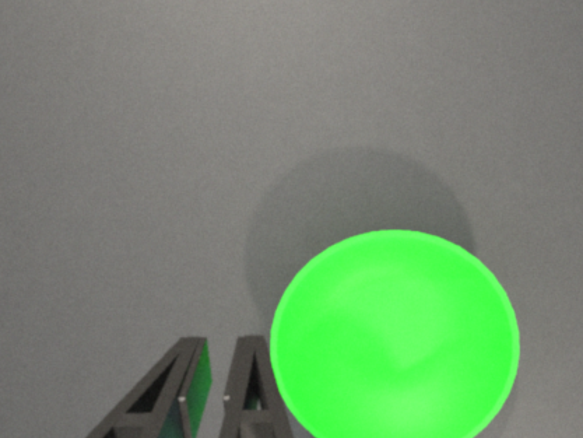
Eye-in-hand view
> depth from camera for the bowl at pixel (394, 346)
about 0.267 meters
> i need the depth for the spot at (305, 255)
about 0.269 meters
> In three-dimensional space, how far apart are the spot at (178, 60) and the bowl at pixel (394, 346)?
about 0.203 meters
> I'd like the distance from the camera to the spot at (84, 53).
about 0.265 meters
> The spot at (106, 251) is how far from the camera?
about 0.283 meters
